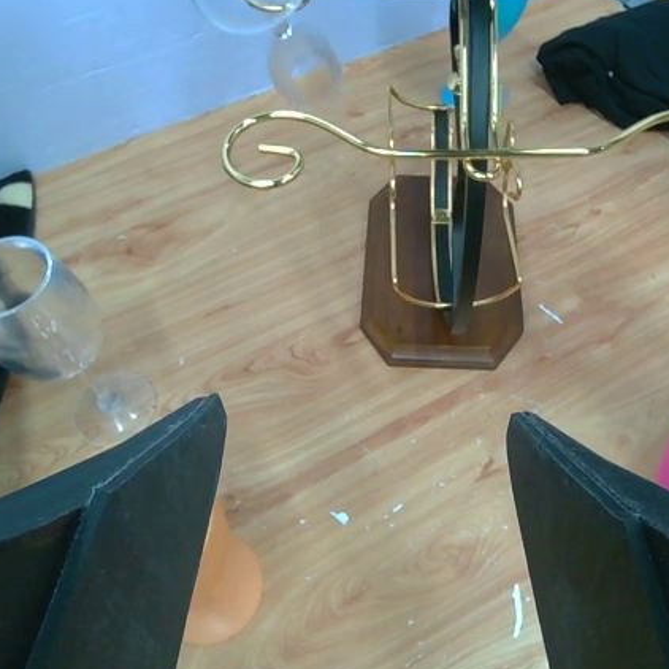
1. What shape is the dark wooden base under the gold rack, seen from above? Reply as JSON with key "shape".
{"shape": "rectangle with cut corners"}
2. Left of the end effector or right of it, where's the orange cup at (221,582)?
Looks like left.
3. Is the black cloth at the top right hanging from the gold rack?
No, it's on the wooden surface.
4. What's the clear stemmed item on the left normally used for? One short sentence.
It's normally used for drinking wine.
